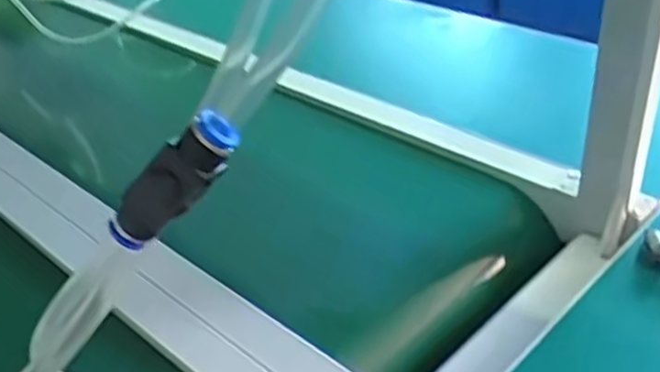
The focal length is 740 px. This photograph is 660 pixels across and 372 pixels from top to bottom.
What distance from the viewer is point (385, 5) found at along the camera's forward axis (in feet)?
3.87

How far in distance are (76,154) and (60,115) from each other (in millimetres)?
105

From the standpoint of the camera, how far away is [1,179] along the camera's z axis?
0.84 metres

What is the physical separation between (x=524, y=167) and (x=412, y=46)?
435 millimetres

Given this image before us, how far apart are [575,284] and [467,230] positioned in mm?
171

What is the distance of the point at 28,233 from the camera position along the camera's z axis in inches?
29.75

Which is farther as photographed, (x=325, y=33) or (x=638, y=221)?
(x=325, y=33)

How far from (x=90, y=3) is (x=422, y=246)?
0.81m

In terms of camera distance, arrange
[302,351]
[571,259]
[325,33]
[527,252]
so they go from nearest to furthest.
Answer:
[302,351], [571,259], [527,252], [325,33]

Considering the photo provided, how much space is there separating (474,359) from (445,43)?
570mm

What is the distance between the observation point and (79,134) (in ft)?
5.47

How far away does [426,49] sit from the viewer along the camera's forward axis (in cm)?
110.4

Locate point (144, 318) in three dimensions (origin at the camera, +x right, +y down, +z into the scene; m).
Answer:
(-0.158, 0.113, 0.626)

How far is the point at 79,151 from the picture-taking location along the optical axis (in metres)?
1.71

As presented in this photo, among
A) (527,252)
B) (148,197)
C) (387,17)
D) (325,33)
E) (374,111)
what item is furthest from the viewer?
(325,33)

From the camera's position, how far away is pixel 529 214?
75.3 centimetres

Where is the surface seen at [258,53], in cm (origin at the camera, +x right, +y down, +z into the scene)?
(-14.4, -26.6, 147.7)

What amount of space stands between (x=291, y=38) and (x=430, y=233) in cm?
66.4

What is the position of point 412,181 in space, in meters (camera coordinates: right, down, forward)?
(0.095, -0.005, 0.852)

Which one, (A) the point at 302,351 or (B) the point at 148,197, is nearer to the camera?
(B) the point at 148,197

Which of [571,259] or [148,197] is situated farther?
[571,259]

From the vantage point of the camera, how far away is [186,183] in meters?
0.21

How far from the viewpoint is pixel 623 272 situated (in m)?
0.61
